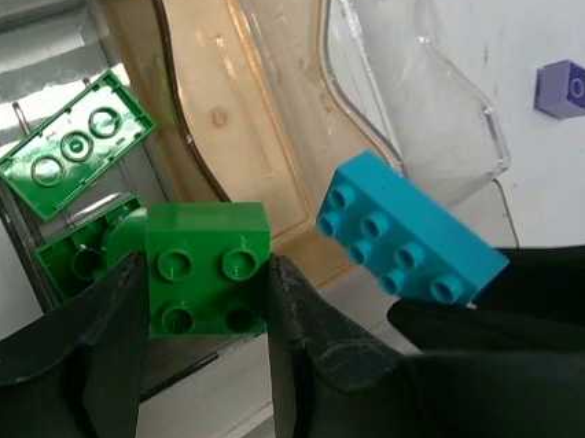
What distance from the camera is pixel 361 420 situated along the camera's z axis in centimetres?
4.9

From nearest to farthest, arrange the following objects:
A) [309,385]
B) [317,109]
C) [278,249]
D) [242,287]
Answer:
[309,385] < [242,287] < [317,109] < [278,249]

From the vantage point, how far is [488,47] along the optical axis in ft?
1.265

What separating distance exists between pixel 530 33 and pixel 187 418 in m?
0.356

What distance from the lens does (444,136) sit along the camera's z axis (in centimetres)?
31.0

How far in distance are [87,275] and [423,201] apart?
13.5 centimetres

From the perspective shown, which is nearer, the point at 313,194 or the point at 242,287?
the point at 242,287

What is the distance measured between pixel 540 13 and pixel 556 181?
0.126m

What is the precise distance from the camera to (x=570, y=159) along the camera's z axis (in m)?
0.436

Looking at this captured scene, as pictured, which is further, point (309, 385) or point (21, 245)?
point (21, 245)

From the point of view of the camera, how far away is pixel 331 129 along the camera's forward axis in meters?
0.266

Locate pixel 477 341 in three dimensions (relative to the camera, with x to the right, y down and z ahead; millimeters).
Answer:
(56, 38, 174)

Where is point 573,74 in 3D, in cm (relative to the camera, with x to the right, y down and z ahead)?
(19.6, -10.2, 39.9)

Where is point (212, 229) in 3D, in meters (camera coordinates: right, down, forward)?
(-0.020, 0.003, 0.134)

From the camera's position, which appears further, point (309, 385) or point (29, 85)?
point (29, 85)

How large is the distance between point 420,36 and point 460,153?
0.067 metres

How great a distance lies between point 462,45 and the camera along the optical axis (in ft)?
1.218

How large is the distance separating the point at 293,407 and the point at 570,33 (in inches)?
17.52

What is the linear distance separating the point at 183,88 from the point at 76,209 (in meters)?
0.079

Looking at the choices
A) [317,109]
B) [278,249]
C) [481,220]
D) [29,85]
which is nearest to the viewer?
[29,85]

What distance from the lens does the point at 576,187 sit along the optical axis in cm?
44.0

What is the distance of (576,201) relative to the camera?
43.9cm

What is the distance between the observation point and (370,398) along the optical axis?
4.5cm
